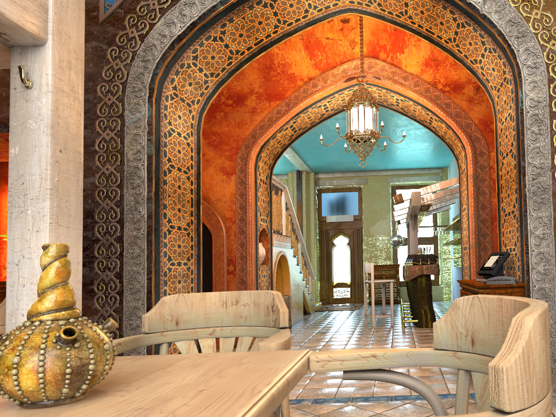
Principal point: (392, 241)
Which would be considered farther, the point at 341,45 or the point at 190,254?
the point at 341,45

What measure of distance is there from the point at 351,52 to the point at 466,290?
456cm

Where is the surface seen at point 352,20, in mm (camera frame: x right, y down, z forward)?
(-645, -3455, 7239)

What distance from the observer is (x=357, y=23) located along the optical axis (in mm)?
7271

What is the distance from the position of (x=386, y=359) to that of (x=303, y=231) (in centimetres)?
1384

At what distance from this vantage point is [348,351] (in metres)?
1.43

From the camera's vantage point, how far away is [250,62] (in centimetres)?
569

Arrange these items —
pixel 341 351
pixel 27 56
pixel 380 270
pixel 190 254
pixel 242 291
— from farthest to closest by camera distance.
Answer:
pixel 380 270 → pixel 190 254 → pixel 27 56 → pixel 242 291 → pixel 341 351

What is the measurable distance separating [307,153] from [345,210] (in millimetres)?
3223

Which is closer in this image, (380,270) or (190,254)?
(190,254)

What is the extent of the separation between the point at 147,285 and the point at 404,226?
453 inches

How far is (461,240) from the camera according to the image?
861 centimetres

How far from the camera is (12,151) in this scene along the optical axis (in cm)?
236

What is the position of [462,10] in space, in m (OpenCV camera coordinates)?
(0.69, -2.32, 4.63)

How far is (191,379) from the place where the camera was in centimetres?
114

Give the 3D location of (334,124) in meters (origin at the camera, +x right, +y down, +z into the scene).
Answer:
(-1.27, -2.61, 10.32)

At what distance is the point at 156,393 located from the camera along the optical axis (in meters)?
1.02

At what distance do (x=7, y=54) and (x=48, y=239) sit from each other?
104cm

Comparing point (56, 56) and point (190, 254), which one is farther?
point (190, 254)

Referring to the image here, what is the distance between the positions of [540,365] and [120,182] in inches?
187

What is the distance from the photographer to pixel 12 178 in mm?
2348

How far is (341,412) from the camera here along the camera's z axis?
4.01 meters

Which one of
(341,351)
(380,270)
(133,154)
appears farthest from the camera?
(380,270)
